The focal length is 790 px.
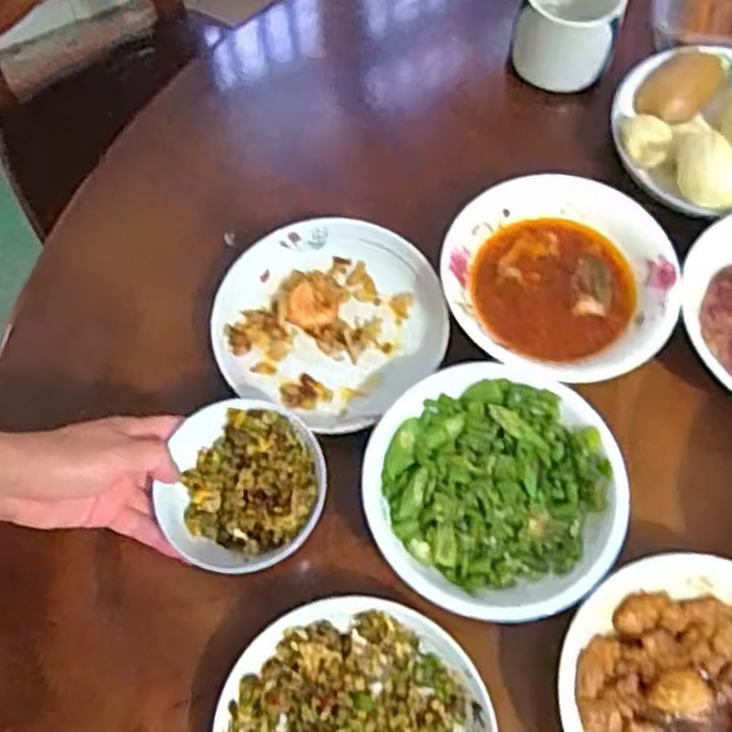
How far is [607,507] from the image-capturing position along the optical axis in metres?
0.547

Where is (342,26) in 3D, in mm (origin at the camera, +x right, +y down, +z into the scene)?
(-60, -858, 2008)

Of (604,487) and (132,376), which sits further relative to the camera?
(132,376)

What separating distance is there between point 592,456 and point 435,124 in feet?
5.659

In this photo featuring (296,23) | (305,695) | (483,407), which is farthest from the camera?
(296,23)

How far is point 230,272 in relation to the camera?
625mm

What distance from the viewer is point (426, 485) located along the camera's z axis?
1.832 ft

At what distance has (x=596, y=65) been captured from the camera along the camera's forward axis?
0.703m

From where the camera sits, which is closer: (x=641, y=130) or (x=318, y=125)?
(x=641, y=130)

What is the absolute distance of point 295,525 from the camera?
535 millimetres

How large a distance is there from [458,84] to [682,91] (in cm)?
139.5

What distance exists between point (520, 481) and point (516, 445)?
0.025m

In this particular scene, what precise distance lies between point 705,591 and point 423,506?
0.197 m

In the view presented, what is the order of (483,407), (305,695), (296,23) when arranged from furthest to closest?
(296,23), (483,407), (305,695)

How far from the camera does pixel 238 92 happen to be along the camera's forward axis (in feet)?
7.113

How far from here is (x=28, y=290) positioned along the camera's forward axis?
0.681 metres

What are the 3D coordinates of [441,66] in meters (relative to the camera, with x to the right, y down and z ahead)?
(0.189, -0.750, 1.996)

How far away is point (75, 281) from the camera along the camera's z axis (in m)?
0.669

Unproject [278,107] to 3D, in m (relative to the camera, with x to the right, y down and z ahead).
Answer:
(-0.238, -0.703, 2.157)

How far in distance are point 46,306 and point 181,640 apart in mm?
299

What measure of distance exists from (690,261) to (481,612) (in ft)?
1.111

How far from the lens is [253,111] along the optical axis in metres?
2.192

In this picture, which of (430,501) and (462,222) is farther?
(462,222)
